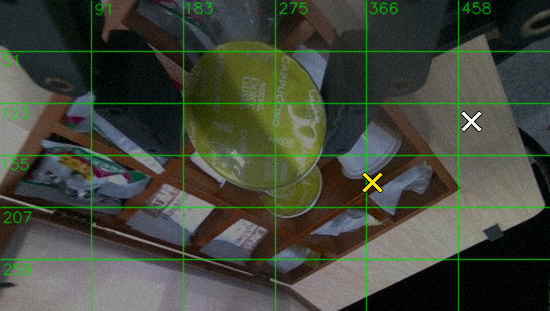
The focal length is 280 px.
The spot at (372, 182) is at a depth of 216 millimetres.
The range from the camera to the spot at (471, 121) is 258 millimetres.
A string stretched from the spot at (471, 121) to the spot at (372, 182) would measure 125 millimetres.
